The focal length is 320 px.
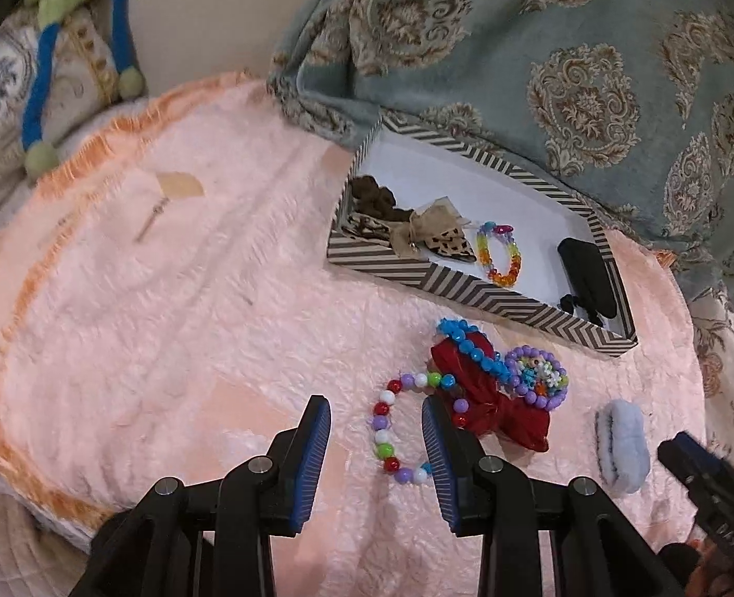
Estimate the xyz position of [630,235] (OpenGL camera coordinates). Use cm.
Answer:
(43.6, 11.5, -39.3)

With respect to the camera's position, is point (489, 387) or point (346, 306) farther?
point (346, 306)

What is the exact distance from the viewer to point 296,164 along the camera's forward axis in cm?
32.0

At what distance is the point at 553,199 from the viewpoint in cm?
38.1

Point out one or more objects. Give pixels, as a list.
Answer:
- beaded bracelet [393,425]

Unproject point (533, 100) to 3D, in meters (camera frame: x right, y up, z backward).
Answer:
(0.236, 0.294, -0.355)

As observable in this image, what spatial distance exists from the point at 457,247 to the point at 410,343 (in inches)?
4.64

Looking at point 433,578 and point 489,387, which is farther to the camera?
point 489,387

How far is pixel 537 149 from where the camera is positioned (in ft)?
1.268

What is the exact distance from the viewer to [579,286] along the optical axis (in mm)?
299

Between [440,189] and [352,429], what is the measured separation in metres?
0.275

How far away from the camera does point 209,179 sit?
0.947 feet

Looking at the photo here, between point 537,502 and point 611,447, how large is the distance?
0.218m

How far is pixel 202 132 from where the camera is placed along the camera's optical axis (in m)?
0.323

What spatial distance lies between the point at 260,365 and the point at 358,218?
0.395 feet

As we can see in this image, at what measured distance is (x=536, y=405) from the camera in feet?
0.671

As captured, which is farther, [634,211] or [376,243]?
[634,211]

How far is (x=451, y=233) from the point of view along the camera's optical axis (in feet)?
0.898
